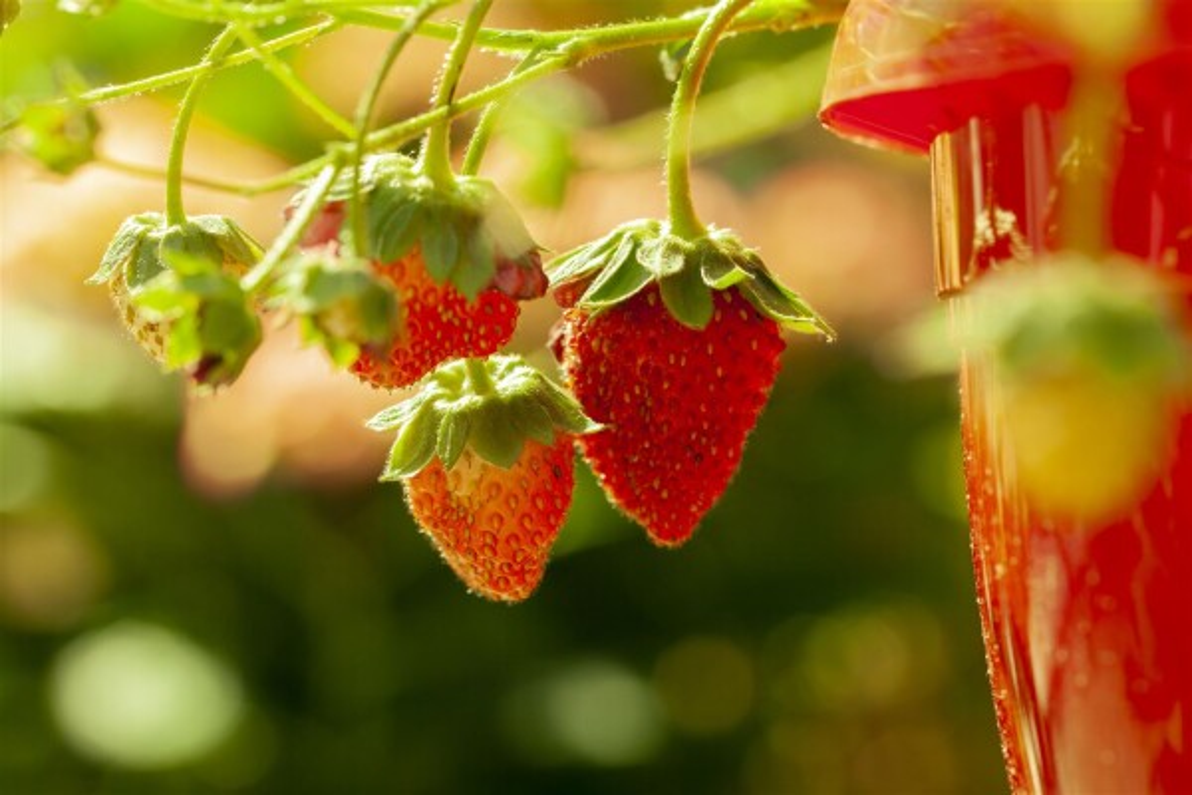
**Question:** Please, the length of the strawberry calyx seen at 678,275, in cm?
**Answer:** 2.9 cm.

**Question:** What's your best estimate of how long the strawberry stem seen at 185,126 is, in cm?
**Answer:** 2.0 cm.

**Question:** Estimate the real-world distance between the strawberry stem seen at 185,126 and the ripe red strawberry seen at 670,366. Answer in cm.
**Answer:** 5.6 cm.

